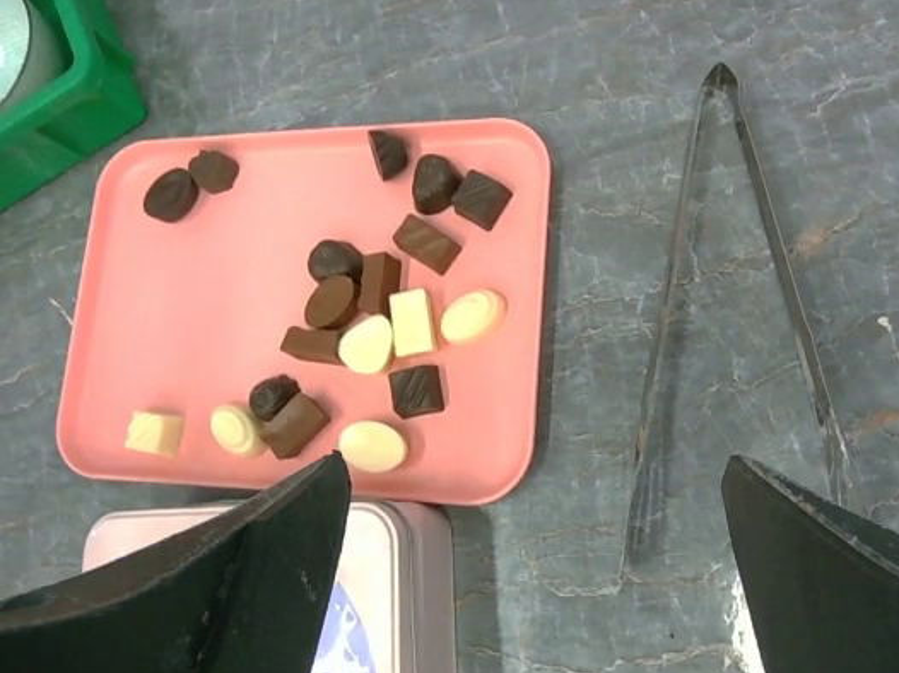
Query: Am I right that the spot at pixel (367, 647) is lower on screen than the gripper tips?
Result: Yes.
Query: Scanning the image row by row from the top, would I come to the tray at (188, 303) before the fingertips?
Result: Yes.
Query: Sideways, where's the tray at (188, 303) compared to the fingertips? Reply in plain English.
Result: The TCP must translate sideways to align with the tray at (188, 303), by 0.221 m to the left.
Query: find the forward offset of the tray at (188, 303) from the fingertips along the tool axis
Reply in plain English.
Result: Moving straight along its axis, the tool tip reaches the level of the tray at (188, 303) after 0.231 m.
